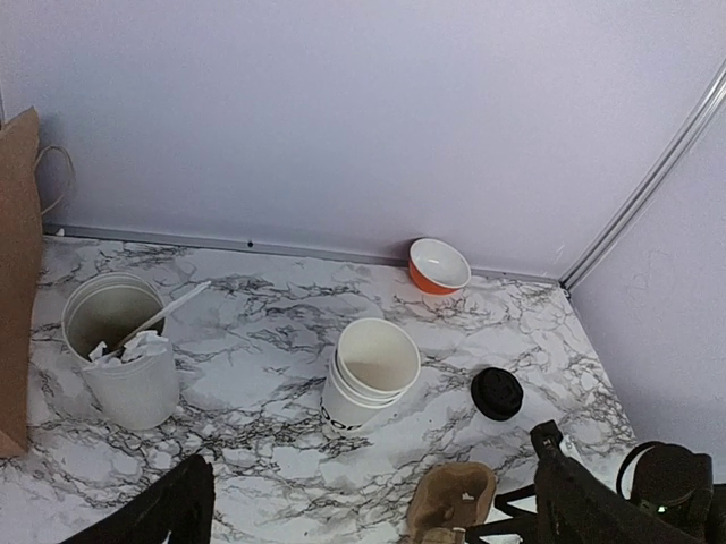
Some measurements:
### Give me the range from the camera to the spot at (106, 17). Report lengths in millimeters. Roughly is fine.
314 millimeters

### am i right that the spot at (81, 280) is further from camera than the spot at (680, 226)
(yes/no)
no

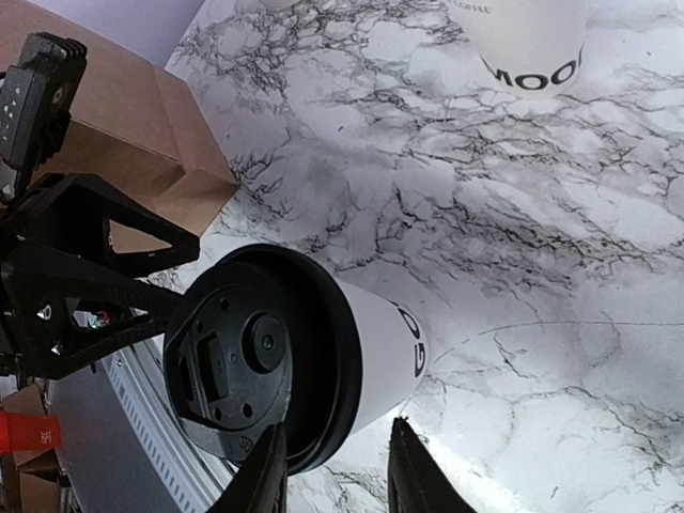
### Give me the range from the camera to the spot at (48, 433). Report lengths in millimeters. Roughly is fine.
549 millimeters

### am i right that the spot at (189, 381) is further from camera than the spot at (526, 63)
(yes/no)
no

